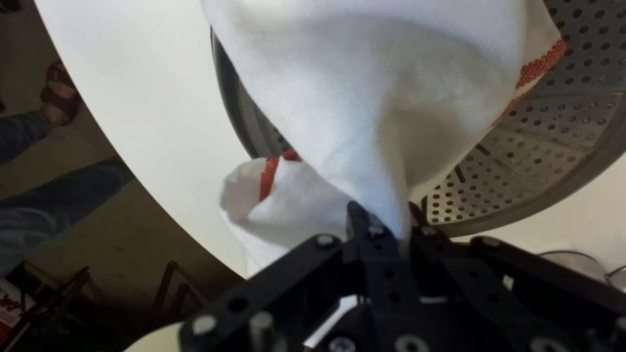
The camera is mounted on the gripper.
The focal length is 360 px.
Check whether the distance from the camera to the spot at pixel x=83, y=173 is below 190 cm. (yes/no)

yes

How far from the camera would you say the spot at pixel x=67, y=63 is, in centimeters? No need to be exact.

31 cm

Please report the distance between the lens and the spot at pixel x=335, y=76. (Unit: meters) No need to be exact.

0.13 m

